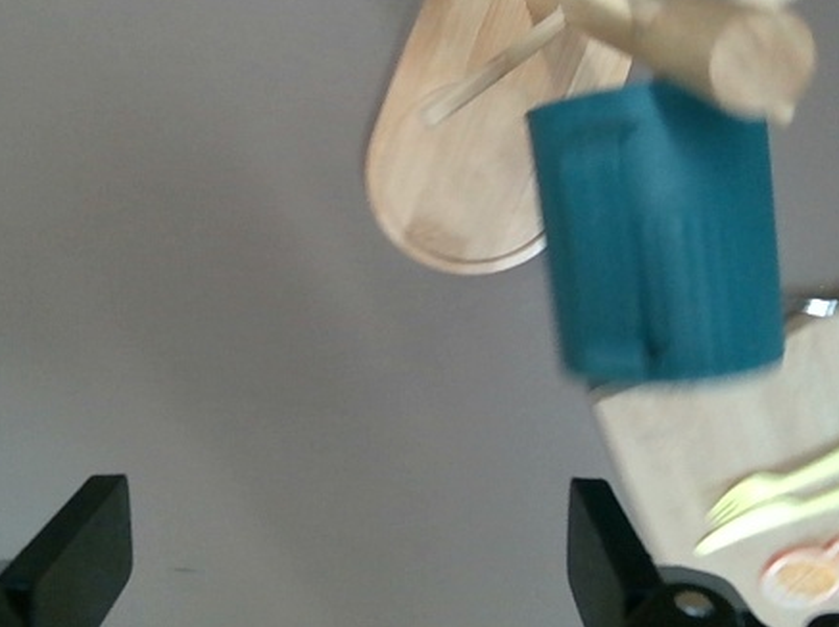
Do you know how wide the cup is?
=> It measures about 2.7 inches.
Can you tell how far the cup is from the camera?
=> Estimated at 8.6 inches.
